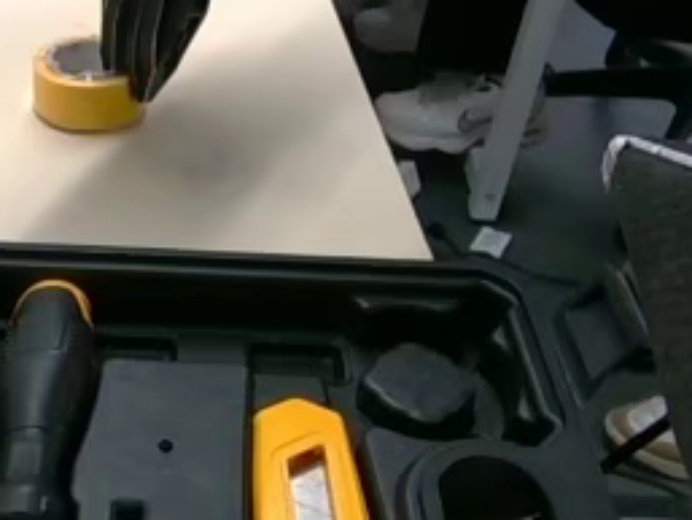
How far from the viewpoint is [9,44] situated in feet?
1.47

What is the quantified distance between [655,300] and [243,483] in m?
0.17

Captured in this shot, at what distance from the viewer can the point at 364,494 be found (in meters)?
0.26

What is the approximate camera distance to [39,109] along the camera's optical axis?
40.1cm

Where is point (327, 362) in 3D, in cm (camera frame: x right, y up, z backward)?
(-0.6, -2.9, -30.4)

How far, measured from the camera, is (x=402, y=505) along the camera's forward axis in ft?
0.82

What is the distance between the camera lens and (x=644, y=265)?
100 mm

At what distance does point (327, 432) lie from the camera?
271 mm

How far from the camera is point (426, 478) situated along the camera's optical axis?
25.3 cm

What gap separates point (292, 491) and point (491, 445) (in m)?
0.05

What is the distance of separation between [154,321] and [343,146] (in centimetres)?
14.7

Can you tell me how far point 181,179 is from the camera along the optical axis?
38.6 cm

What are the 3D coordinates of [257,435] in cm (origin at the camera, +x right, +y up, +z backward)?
(-2.3, -4.4, -26.9)

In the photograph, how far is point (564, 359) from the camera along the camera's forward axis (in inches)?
11.48

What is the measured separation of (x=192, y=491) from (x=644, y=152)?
174 mm

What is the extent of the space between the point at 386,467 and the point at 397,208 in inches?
5.81

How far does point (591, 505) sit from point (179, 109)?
241 millimetres

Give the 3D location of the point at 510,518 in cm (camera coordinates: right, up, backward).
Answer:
(3.9, -6.3, -26.7)
